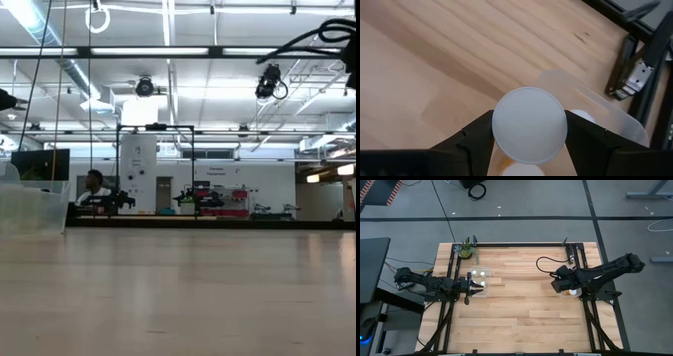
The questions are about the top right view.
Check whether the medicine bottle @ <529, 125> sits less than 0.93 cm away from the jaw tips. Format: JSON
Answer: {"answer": false}
